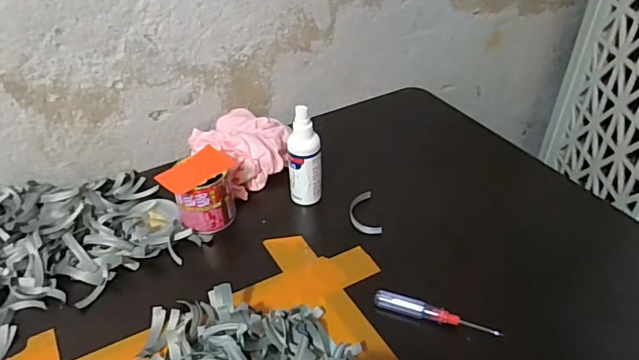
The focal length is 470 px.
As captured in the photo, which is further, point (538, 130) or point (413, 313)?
point (538, 130)

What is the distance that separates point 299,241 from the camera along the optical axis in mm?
535

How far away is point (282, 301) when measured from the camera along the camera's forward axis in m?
0.480

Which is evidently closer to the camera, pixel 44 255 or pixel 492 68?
pixel 44 255

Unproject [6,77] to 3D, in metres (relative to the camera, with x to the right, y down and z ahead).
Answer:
(-0.342, -0.112, 0.513)

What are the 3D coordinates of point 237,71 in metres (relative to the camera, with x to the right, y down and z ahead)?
(-0.113, -0.150, 0.646)

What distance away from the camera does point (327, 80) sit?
29.02 inches

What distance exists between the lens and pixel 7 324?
0.456m

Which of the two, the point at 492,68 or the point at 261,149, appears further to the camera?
the point at 492,68

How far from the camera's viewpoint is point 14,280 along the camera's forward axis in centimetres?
48.9

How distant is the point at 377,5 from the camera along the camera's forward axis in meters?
0.713

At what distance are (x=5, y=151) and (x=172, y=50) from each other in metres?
0.229

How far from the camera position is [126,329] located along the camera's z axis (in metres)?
0.465

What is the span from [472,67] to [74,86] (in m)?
0.677

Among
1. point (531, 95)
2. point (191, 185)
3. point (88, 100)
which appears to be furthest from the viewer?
point (531, 95)

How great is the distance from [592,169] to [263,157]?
601 millimetres

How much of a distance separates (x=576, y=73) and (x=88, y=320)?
2.943ft

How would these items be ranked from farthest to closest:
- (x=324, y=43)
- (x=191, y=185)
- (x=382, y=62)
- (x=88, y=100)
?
(x=382, y=62), (x=324, y=43), (x=88, y=100), (x=191, y=185)

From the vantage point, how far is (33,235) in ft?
1.661

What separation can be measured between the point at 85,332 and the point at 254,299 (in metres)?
0.166

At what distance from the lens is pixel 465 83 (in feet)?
2.957

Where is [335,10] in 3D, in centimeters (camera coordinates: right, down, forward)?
(2.4, -24.4, 67.7)

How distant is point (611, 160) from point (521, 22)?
11.96 inches
